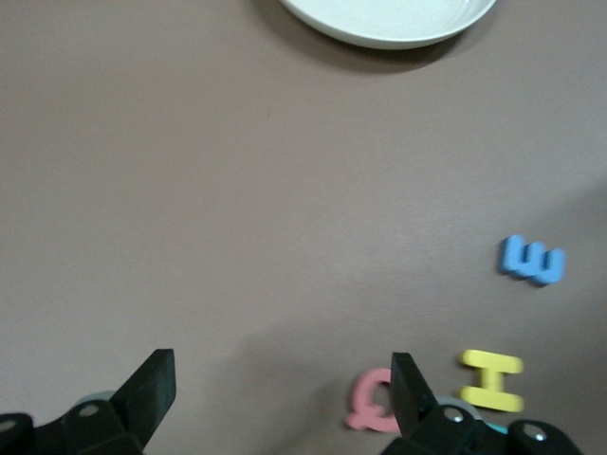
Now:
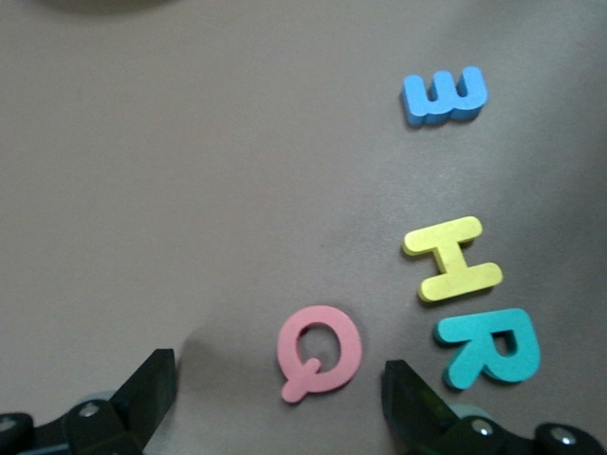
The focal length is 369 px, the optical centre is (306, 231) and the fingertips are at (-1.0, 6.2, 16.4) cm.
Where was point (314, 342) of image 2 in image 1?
[382, 395]
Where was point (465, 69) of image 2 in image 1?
[556, 249]
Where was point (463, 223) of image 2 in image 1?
[511, 361]
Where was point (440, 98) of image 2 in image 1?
[530, 262]
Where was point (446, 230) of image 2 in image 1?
[497, 361]
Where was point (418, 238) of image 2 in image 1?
[476, 357]
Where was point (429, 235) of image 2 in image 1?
[484, 358]
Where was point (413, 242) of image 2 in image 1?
[471, 358]
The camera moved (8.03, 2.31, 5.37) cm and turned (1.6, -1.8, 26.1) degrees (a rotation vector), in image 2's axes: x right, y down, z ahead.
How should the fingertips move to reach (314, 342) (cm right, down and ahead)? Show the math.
Match in image 1: (382, 395)
Lens distortion: small
Corrected for the turn = (382, 395) rotated by (-1.6, 1.8, -26.1) degrees = (463, 355)
Shift in x = 463 - 314 = 149 px
Pixels from centre = 463 - 306 = 157 px
Depth = (focal length · move right - pixels from centre · move ahead) / shift = (369 · 8.03 - 157 · 5.37) / 149 = (2963.07 - 843.09) / 149 = 2119.98 / 149 = 14.2 cm
Right of the camera = (x - centre x) · depth / focal length = (314 - 306) · 14.2 / 369 = 0.3 cm
Down from the camera = (y - centre y) · depth / focal length = (342 - 231) · 14.2 / 369 = 4.3 cm
From the fingertips = (right, down, depth) - fingertips = (0.3, 4.3, 14.2) - (-1.0, 6.2, 16.4) = (1.3, -1.9, -2.2) cm
Between the fingers? no
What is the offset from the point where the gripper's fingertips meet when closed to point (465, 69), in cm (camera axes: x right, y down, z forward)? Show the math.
Match in image 1: (556, 249)
Lens distortion: small
Corrected for the turn = (556, 249) rotated by (-1.6, 1.8, -26.1) degrees = (557, 143)
Shift in x = 557 - 465 = 92 px
Pixels from centre = 557 - 306 = 251 px
Depth = (focal length · move right - pixels from centre · move ahead) / shift = (369 · 8.03 - 251 · 5.37) / 92 = (2963.07 - 1347.87) / 92 = 1615.2 / 92 = 17.6 cm
Right of the camera = (x - centre x) · depth / focal length = (465 - 306) · 17.6 / 369 = 7.6 cm
Down from the camera = (y - centre y) · depth / focal length = (69 - 231) · 17.6 / 369 = -7.7 cm
From the fingertips = (right, down, depth) - fingertips = (7.6, -7.7, 17.6) - (-1.0, 6.2, 16.4) = (8.6, -13.9, 1.2) cm
Between the fingers? no
